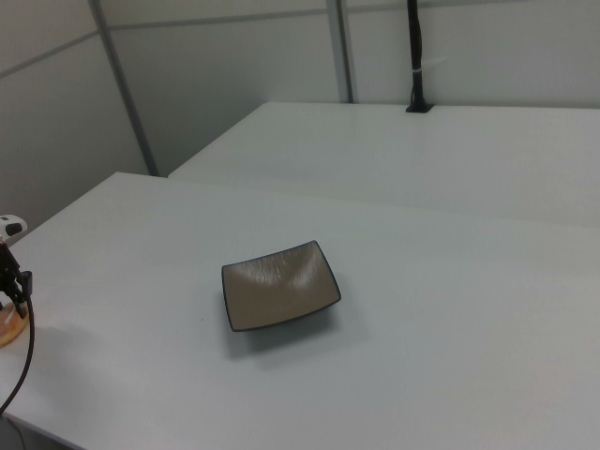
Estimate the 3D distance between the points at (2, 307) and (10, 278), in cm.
9.4
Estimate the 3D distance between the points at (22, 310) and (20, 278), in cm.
7.9
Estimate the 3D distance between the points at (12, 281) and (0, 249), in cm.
7.6
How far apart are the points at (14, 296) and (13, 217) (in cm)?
16.6
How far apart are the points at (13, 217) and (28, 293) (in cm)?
16.3
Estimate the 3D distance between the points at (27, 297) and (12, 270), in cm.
6.5
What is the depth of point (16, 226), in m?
1.151
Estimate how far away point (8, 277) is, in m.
1.167
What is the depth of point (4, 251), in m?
1.150
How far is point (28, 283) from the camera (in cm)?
118.0
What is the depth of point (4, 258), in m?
1.149
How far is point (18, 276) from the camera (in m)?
1.174
